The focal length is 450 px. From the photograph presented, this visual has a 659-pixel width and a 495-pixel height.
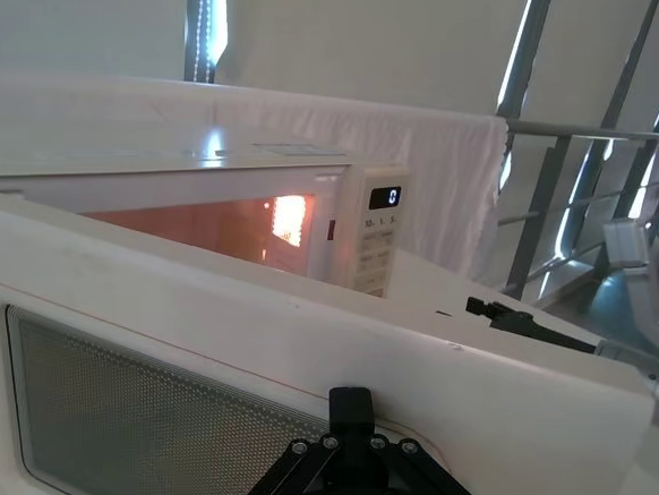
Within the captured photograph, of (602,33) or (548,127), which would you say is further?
(602,33)

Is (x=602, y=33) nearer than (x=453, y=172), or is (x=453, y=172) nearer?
(x=453, y=172)

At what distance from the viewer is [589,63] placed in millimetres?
2210

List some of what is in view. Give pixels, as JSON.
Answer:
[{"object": "dark window", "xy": [151, 409]}]

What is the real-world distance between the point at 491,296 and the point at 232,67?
70.1 centimetres

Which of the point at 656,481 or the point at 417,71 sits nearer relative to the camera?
the point at 656,481

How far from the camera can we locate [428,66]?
1408 millimetres

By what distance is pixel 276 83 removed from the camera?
103.9 cm

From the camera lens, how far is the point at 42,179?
0.900ft

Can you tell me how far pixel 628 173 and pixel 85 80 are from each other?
3576 mm

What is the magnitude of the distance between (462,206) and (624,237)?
96.7cm

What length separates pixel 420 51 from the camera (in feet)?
4.456

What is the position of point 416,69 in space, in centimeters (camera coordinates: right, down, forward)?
(26.7, -54.9, 137.5)

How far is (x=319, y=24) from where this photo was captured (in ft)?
3.508

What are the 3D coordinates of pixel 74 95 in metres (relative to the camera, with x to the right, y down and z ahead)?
(-0.322, -0.192, 0.555)

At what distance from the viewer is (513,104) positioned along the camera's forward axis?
1.847 metres

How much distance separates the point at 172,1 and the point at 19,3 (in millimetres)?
250

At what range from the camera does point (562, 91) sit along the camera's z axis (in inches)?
83.05
